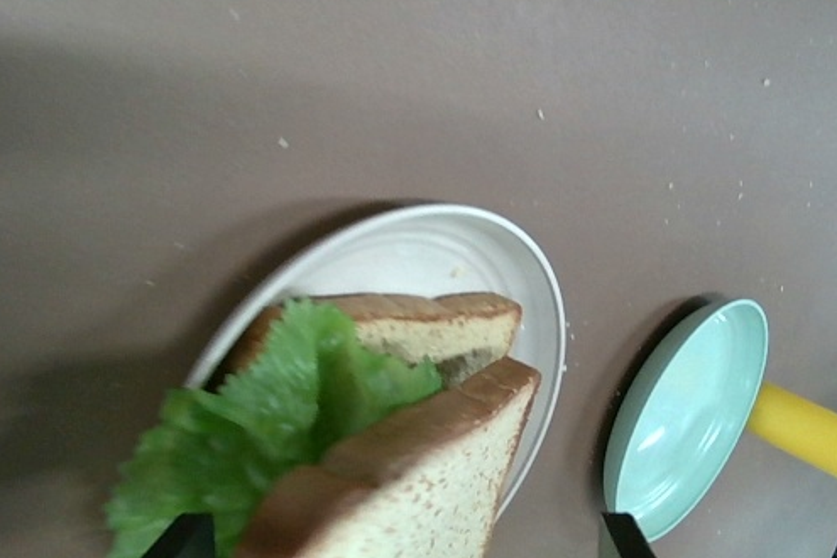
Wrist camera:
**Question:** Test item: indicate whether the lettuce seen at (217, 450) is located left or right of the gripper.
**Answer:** left

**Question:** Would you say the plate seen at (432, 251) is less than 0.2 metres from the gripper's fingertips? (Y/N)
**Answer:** Y

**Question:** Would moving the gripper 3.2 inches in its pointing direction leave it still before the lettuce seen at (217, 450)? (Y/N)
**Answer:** N

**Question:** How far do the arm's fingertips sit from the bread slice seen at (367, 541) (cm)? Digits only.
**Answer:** 1.3

